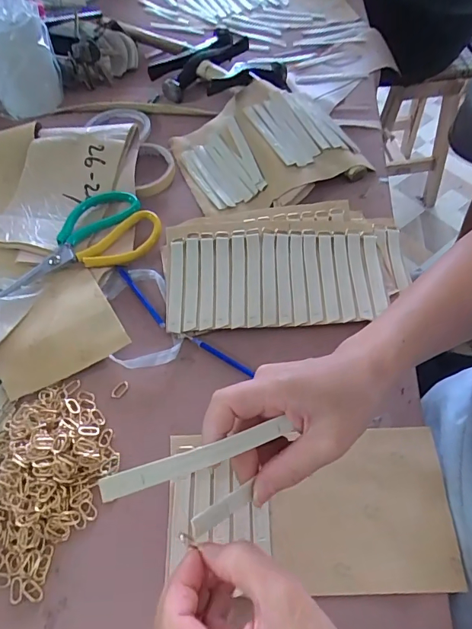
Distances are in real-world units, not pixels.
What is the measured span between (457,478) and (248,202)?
0.355 m

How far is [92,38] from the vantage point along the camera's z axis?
64.2cm

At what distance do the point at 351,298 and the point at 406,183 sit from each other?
3.752 feet

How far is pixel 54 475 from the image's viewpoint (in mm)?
345

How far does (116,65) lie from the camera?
2.115ft

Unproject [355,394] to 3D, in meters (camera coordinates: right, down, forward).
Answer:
(0.076, 0.050, 0.270)

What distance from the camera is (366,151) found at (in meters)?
0.540

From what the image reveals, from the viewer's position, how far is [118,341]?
41.2cm

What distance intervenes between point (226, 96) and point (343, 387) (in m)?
0.460

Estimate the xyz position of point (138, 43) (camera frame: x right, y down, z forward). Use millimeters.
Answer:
(-153, -427, 674)

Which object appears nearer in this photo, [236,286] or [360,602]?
[360,602]

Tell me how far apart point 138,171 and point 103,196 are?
3.91 inches

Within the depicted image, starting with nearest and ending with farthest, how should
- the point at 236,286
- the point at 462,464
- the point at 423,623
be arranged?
the point at 423,623 < the point at 462,464 < the point at 236,286

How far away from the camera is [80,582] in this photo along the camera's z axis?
0.322 m

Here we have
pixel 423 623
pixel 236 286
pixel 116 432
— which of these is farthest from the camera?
pixel 236 286

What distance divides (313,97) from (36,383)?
515mm

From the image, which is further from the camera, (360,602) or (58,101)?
(58,101)

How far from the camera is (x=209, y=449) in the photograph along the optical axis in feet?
0.801

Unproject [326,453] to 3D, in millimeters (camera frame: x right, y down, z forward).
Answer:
(55, 84, 258)

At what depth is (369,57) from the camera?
65.8 centimetres

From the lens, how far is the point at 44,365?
15.96 inches

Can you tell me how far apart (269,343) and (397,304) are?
12.6 centimetres
